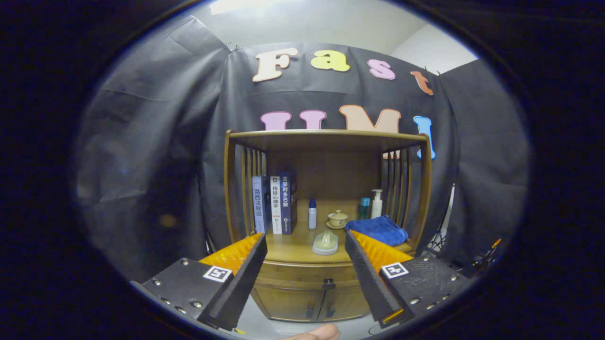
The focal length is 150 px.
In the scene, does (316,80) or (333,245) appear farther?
(316,80)

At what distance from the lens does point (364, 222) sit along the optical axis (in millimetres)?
506

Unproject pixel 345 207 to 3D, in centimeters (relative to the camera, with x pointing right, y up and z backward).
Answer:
(18.2, -16.5, -68.3)

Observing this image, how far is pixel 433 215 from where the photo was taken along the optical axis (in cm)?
71.5

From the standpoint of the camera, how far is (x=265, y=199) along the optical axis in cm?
52.9

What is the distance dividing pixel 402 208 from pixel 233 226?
1.854 feet

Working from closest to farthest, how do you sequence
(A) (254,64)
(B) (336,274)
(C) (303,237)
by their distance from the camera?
(B) (336,274)
(C) (303,237)
(A) (254,64)

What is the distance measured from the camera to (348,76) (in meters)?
0.665

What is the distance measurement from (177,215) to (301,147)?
2.081 ft

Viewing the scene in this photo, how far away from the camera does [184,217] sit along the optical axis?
520 mm

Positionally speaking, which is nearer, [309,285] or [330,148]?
[309,285]

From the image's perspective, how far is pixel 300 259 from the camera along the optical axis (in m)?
0.365

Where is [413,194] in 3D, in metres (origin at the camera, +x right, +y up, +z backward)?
(0.598, -0.118, -0.705)

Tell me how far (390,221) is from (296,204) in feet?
1.283

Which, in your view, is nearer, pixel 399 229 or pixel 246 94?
pixel 399 229

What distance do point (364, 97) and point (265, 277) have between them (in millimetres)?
984

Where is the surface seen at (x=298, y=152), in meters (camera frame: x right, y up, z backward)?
(-0.030, 0.120, -0.680)

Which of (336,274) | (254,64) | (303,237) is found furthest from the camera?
(254,64)

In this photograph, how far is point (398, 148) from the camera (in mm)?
466

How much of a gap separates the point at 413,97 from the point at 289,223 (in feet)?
3.554

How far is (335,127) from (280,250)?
627 millimetres

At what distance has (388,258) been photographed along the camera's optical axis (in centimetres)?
8.1

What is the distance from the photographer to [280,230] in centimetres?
53.9
